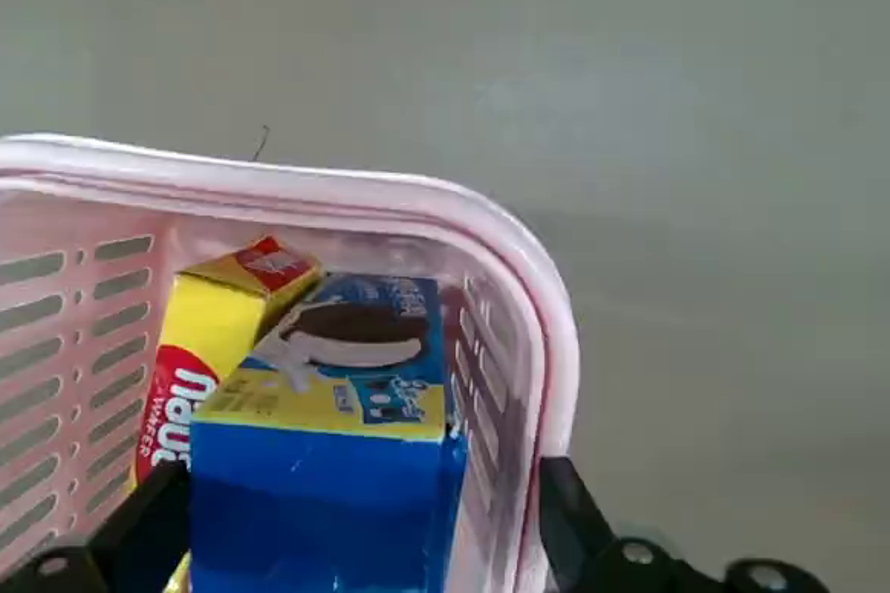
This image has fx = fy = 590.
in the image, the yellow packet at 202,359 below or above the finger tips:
above
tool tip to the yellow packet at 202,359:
0.095m
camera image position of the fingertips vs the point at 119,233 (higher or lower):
lower
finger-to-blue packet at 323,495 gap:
0.021m
